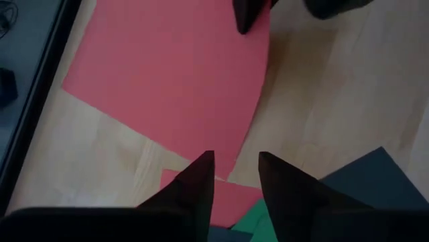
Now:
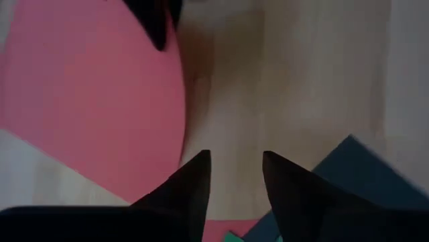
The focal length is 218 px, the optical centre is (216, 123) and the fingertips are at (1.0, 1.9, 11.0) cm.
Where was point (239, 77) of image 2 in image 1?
[300, 83]
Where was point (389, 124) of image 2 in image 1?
[415, 145]
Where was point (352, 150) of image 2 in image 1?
[379, 159]
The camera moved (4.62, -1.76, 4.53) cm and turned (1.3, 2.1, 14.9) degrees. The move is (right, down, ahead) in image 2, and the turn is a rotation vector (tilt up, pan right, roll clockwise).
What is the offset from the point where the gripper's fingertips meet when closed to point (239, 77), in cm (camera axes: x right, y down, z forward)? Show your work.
Same point in image 1: (300, 83)
Lens distortion: small
Without the rotation = (300, 83) rotated by (-1.3, -2.1, -14.9) degrees = (278, 70)
Parallax in x = 278 - 239 = 39 px
Pixels from centre = 278 - 216 = 62 px
Depth = (focal length * move right - pixels from centre * move ahead) / parallax = (218 * 4.62 - 62 * 4.53) / 39 = (1007.16 - 280.86) / 39 = 726.3 / 39 = 18.6 cm
Right of the camera = (x - centre x) * depth / focal length = (239 - 216) * 18.6 / 218 = 2.0 cm
Down from the camera = (y - centre y) * depth / focal length = (77 - 123) * 18.6 / 218 = -3.9 cm
Offset = (right, down, depth) - fingertips = (2.0, -3.9, 18.6) - (1.0, 1.9, 11.0) = (1.0, -5.8, 7.6) cm
Would closing now pinch that exact spot? no
